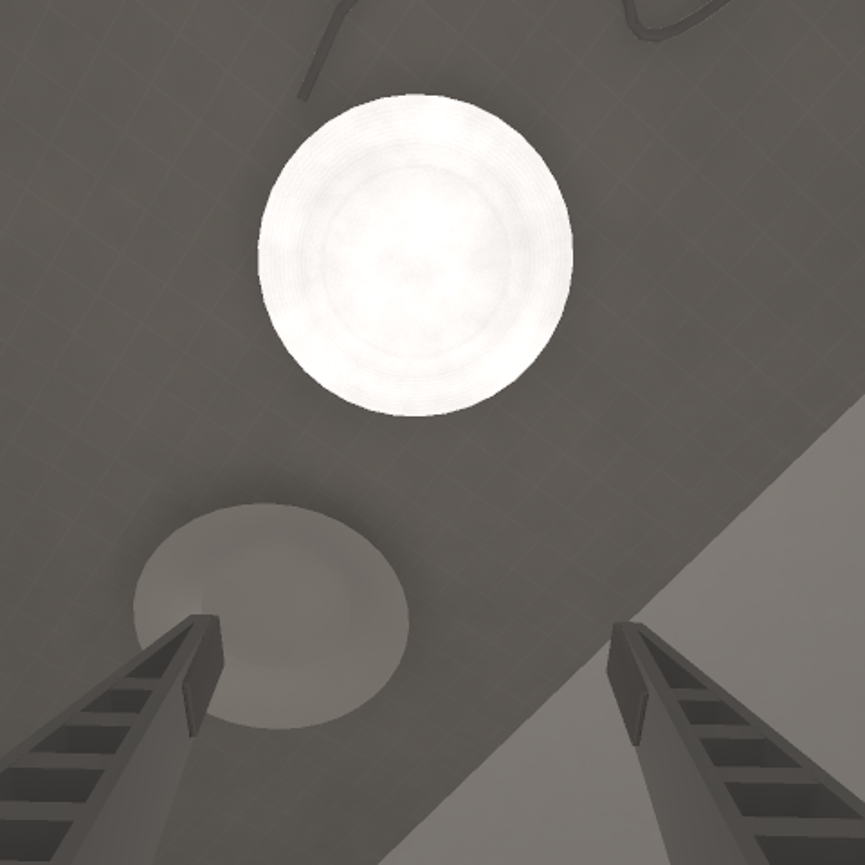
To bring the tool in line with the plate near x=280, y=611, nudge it left.
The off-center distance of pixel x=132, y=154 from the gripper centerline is 5.5 inches to the left.
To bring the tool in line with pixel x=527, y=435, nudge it right.
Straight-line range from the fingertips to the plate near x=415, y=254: 10.4 inches.
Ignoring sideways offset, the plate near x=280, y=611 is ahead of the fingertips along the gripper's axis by 10.1 inches.
